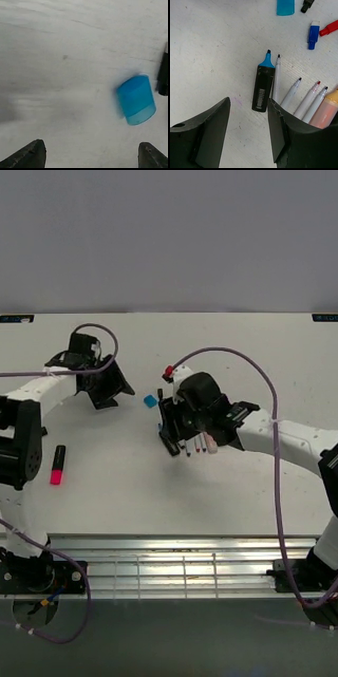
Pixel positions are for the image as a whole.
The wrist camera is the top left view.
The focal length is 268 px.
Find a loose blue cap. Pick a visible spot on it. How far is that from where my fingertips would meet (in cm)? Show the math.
Where the fingertips would meet: at (90, 147), depth ≈ 14.9 cm
Loose blue cap: at (136, 98), depth ≈ 19.2 cm
Ahead = object depth − fingertip depth = 19.2 − 14.9 = 4.3 cm
Right of the fingertips ≈ 3.1 cm
Down from the fingertips ≈ -3.0 cm
Distance = √(ahead² + right² + down²) = √(4.3² + 3.1² + (-3.0)²) = 6.1 cm
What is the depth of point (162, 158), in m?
0.114
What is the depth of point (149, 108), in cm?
20.2
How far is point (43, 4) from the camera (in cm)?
14.2
